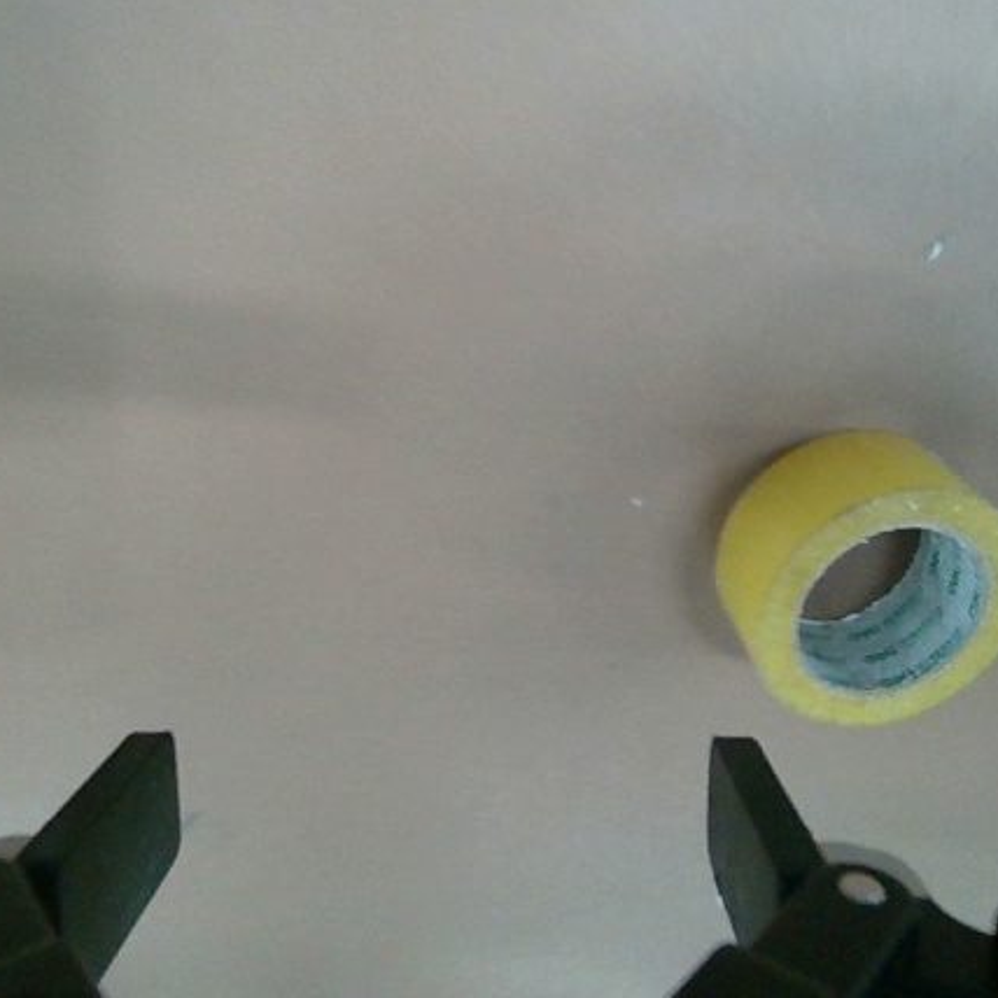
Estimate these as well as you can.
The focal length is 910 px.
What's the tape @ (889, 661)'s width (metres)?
Best guess: 0.120 m.

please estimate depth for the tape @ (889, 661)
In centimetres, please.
Maybe 37.4 cm.

